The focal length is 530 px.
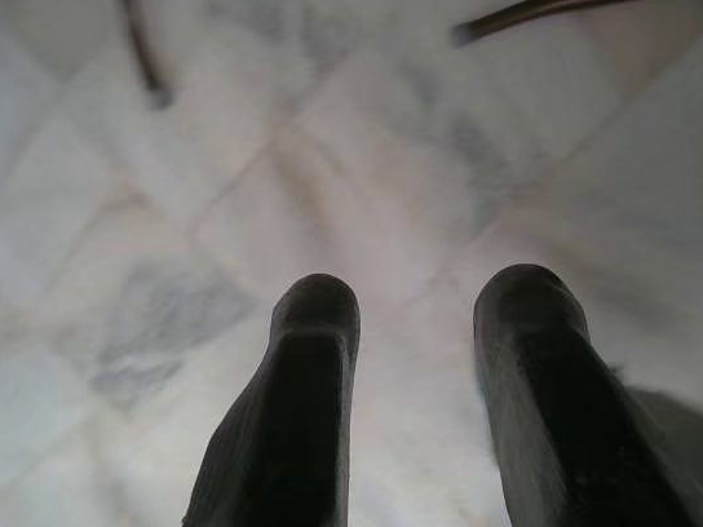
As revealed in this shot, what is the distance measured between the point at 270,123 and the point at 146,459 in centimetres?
44.1

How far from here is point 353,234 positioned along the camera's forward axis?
2.034ft

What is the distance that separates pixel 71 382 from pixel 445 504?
1.609ft

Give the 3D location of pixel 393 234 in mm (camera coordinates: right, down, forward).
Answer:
(49, -34, 612)

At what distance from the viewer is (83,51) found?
2.497ft

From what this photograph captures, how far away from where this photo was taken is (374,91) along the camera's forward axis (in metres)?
0.616

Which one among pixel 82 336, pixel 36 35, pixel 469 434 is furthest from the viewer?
pixel 36 35

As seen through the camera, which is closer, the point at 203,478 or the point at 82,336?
the point at 203,478

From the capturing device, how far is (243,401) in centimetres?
8.0

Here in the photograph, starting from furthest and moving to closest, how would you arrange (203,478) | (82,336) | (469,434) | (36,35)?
(36,35) → (82,336) → (469,434) → (203,478)

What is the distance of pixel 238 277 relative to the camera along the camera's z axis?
2.111 feet

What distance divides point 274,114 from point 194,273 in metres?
0.214

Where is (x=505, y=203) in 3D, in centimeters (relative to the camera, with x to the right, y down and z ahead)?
(17.4, -6.8, 58.9)

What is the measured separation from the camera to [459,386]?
0.596 metres

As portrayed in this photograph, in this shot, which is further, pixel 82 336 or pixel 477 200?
pixel 82 336

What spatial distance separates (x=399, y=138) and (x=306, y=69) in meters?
0.139

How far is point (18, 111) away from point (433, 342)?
685 millimetres

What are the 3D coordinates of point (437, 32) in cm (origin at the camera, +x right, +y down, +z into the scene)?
(9.8, -26.3, 60.4)

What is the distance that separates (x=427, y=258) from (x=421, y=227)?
0.118 ft

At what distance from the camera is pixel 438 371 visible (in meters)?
0.601

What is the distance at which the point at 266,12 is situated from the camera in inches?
25.28

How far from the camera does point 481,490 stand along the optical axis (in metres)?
0.592
